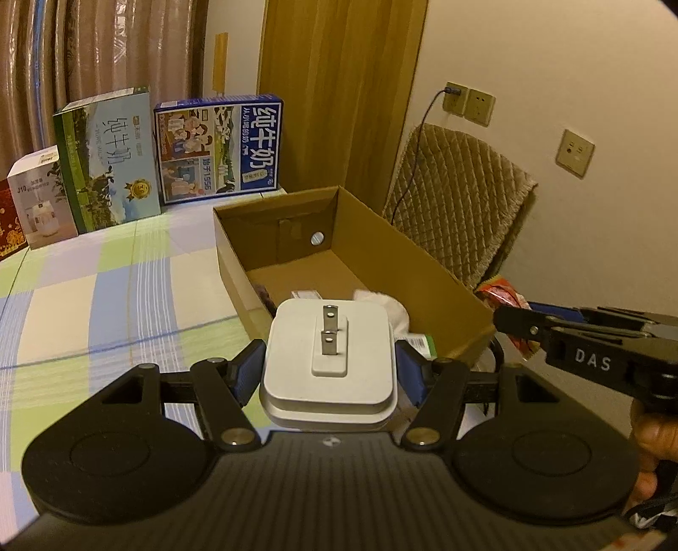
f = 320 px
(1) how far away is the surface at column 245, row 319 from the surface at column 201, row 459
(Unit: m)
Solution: roughly 0.356 m
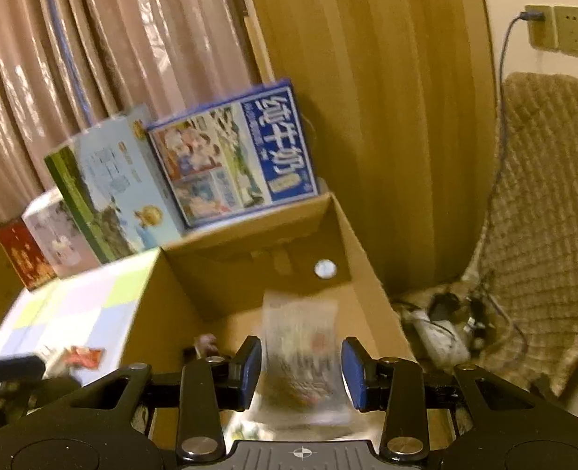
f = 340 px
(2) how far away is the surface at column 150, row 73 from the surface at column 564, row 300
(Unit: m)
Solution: roughly 1.603 m
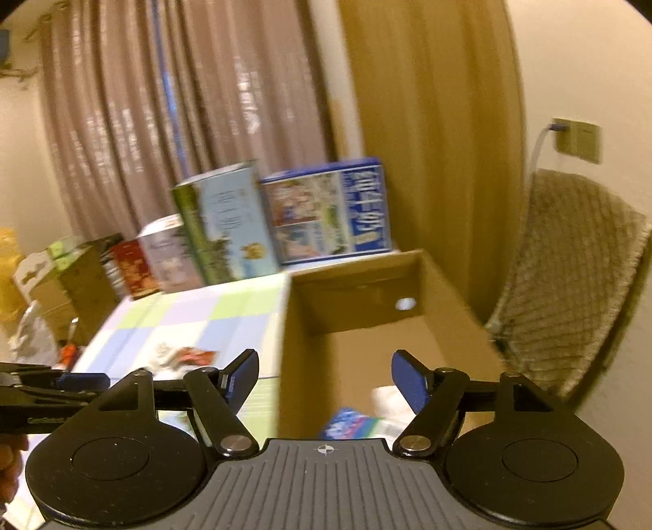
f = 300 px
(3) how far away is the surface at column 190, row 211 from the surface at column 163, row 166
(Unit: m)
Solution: roughly 1.074 m
